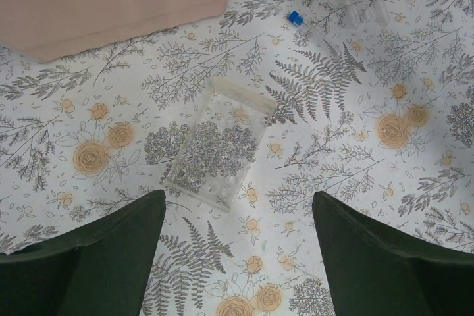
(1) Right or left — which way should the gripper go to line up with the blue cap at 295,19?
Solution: right
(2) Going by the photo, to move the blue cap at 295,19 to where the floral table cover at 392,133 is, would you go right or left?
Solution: right
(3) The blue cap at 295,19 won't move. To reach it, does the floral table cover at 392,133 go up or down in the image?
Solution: up
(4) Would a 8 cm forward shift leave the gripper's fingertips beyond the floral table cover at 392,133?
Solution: no
